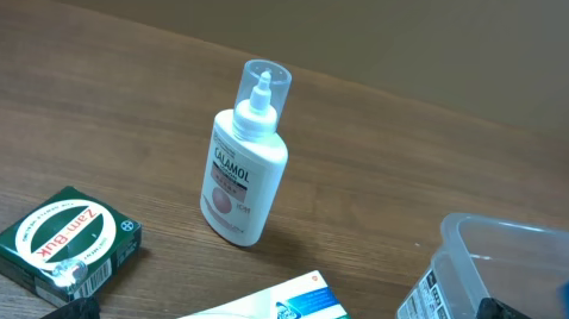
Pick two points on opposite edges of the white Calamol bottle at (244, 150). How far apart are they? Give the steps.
Physical size ≈ 5.7 cm
Opposite edges: (209, 144), (287, 159)
Apparent size = √((287 - 209)² + (159 - 144)²) = 79 px
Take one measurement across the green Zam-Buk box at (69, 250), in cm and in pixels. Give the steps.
Physical size ≈ 6.7 cm
Opposite edges: (38, 207), (97, 289)
Apparent size = √((97 - 38)² + (289 - 207)²) = 101 px
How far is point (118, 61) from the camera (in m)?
0.47
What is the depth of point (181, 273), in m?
0.27
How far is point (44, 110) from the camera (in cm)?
36.3
